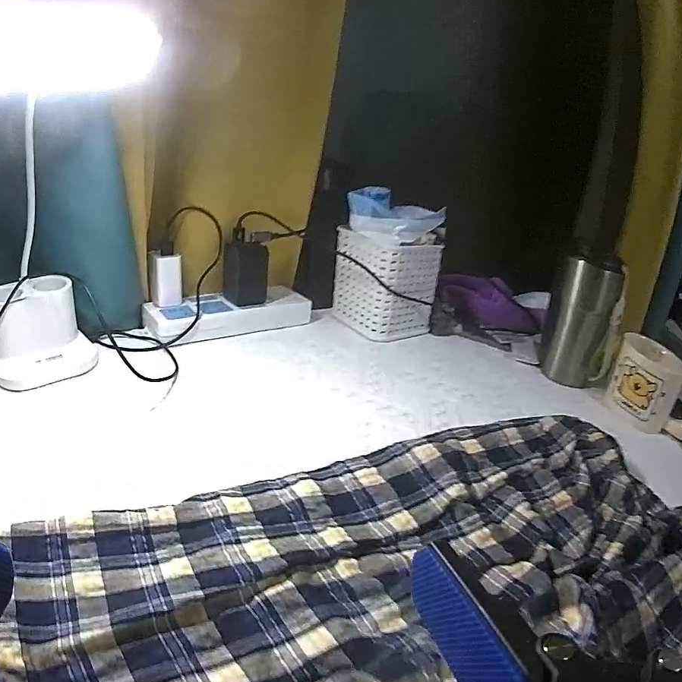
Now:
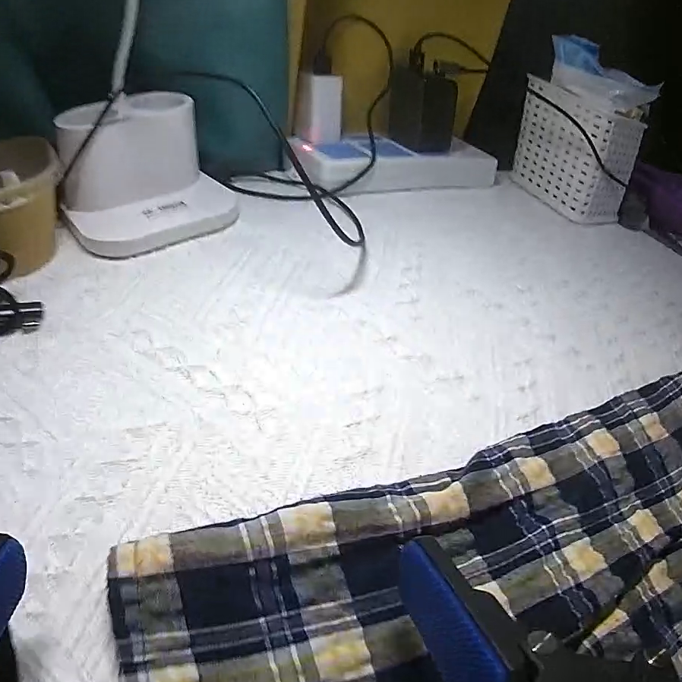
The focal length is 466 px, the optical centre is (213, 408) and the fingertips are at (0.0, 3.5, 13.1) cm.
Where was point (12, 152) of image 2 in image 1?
out of view
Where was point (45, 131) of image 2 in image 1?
out of view
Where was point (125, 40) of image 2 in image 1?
[28, 242]
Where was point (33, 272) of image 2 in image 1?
out of view
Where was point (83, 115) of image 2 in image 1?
[0, 293]
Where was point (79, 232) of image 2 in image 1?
out of view
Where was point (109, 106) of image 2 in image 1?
[17, 287]
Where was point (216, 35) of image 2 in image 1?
[85, 240]
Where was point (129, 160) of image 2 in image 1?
[28, 326]
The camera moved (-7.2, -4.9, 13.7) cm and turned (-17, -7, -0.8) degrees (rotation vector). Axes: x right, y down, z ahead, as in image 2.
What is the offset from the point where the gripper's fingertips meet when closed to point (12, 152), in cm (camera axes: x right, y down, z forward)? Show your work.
Same point in image 1: out of view, so can't triangulate
Depth ≈ 23.5 cm
Right of the camera ≈ -12.3 cm
Down from the camera ≈ -15.7 cm
Offset = (right, down, depth) - fingertips = (-12.3, -15.7, 23.5) - (0.0, 3.5, 13.1) = (-12.3, -19.2, 10.4) cm
Between the fingers? no
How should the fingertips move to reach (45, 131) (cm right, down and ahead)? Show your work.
Same point in image 1: out of view, so can't triangulate
Depth ≈ 25.0 cm
Right of the camera ≈ -10.9 cm
Down from the camera ≈ -18.0 cm
Offset = (right, down, depth) - fingertips = (-10.9, -18.0, 25.0) - (0.0, 3.5, 13.1) = (-10.9, -21.5, 11.9) cm
Between the fingers? no
